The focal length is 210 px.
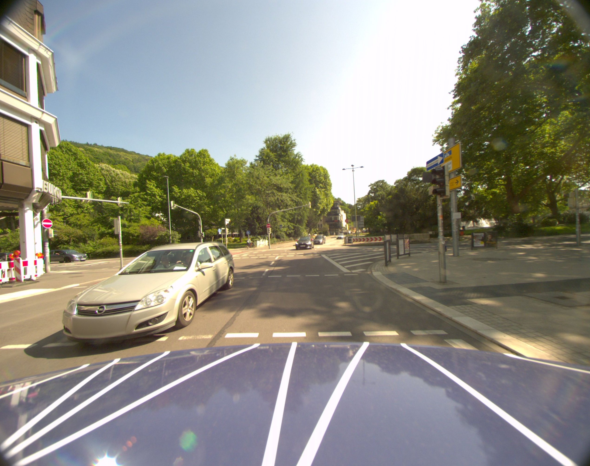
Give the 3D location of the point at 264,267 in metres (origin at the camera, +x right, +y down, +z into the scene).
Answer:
(-1.63, 1.86, 11.35)

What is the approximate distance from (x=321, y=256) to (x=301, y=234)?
136ft

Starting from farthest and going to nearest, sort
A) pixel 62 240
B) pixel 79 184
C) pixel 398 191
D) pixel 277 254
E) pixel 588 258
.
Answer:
1. pixel 79 184
2. pixel 398 191
3. pixel 62 240
4. pixel 277 254
5. pixel 588 258

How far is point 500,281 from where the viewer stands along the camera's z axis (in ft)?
20.4

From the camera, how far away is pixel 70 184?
56.9 meters

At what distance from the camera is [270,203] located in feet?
156

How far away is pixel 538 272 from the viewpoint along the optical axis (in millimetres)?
6781

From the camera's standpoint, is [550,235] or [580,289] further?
[550,235]

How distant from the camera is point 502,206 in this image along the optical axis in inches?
1614

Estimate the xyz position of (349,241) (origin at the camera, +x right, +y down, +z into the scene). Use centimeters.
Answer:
(731, 121, 2847)

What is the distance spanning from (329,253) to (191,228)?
68932 millimetres

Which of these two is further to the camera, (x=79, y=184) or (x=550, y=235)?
(x=79, y=184)

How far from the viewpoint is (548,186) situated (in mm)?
37100

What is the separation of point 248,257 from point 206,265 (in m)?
12.1

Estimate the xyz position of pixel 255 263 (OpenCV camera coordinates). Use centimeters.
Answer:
(-255, 195, 1349)

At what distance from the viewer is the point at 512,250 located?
45.5 feet

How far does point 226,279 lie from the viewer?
6.34 m

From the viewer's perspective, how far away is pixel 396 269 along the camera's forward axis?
9184 millimetres

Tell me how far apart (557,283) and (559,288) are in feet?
1.91

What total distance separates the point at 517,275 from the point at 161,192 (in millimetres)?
78372

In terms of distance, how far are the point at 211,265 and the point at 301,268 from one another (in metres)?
5.43

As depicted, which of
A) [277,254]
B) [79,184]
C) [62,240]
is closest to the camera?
[277,254]
